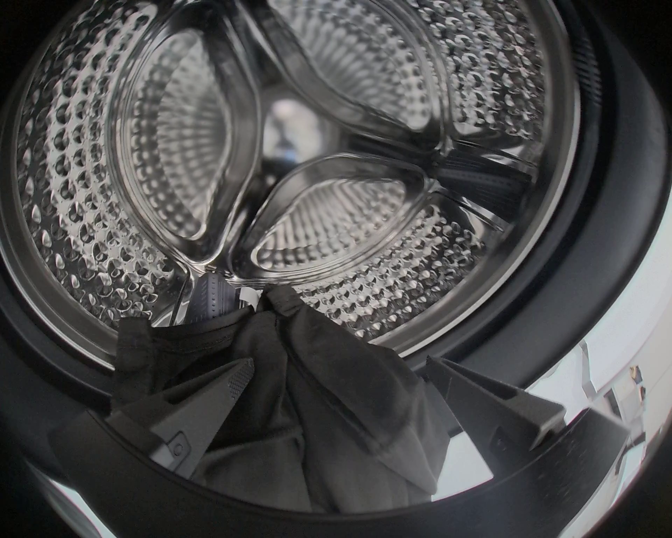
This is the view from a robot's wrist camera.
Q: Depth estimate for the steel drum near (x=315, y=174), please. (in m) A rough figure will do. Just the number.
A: 0.22
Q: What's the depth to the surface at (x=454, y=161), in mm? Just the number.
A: 221
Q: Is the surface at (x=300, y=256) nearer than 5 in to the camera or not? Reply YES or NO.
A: NO
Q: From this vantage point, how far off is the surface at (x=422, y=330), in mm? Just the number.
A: 145
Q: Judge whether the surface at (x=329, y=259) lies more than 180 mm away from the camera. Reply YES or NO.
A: YES
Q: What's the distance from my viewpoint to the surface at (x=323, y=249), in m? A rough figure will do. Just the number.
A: 0.33
